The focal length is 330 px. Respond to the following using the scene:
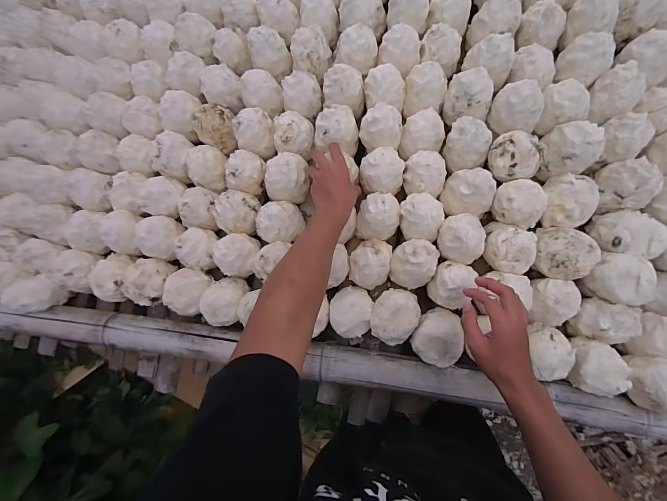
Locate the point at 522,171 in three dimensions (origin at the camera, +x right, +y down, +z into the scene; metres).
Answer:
(0.331, -0.138, 0.585)

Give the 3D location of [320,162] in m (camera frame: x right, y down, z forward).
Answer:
(-0.024, -0.157, 0.597)

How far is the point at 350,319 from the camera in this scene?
0.605 metres

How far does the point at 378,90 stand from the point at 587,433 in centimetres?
130.3

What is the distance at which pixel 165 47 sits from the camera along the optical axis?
71.7 centimetres

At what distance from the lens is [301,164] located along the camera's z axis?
657mm

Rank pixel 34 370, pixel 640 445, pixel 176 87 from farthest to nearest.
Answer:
1. pixel 34 370
2. pixel 640 445
3. pixel 176 87

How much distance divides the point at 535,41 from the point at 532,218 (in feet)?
1.111

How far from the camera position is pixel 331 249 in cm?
48.8

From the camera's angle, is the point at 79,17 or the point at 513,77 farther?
the point at 79,17

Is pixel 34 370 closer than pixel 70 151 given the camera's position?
No

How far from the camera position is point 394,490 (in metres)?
0.289

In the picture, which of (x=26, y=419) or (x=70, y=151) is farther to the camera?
(x=26, y=419)

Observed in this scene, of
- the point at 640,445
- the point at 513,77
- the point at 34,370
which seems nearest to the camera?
the point at 513,77

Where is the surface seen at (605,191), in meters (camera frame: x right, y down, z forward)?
(0.479, -0.104, 0.588)

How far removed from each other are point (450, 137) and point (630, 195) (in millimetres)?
309

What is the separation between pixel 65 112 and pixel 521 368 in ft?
3.219

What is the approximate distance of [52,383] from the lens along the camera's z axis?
1.316 m

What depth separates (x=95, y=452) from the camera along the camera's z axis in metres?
1.274

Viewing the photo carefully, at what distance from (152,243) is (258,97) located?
361mm

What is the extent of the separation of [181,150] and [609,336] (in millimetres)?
845

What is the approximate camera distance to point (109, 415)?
51.70 inches

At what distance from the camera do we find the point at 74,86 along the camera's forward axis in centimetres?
73.9
